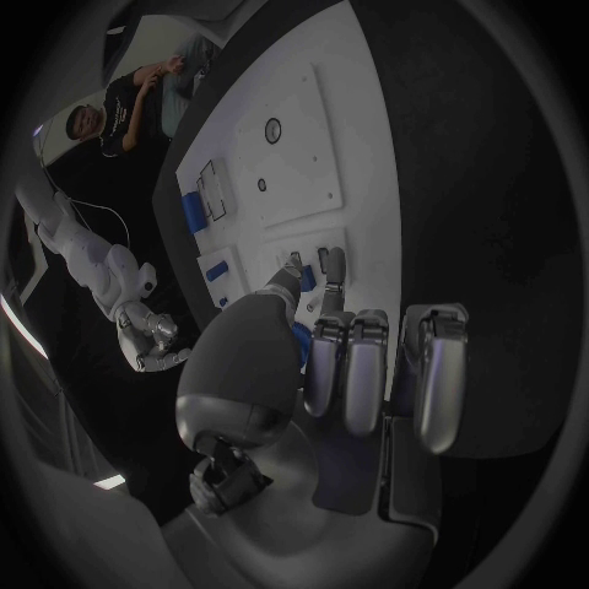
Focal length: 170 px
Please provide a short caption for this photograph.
A robotic hand reaches over a white work surface while a person sits nearby.
Can you see whether the spot at (221, 254) or the board seen at (307, 149) is farther from the camera? Use a full sentence.
From the camera's viewpoint, the farther of the spot at (221, 254) and the board seen at (307, 149) is the spot at (221, 254).
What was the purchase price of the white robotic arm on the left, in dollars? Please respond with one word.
Unknown
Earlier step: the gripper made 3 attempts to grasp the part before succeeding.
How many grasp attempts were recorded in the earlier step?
3 attempts
The board seen at (307, 149) from the spot at (325, 241), distance? Use a full sentence.
Going straight from the board seen at (307, 149) to the spot at (325, 241) covers 7.3 centimeters.
Check whether the spot at (291, 236) lies at a greater depth than the spot at (341, 217). Write 1 for yes and 0 for no.
1
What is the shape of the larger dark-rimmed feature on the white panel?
Round, like a ring
If I drew a straight line from the spot at (325, 145) to the spot at (291, 236), how long would it be? Use a full sentence.
The distance of the spot at (325, 145) from the spot at (291, 236) is about 8.6 centimeters.
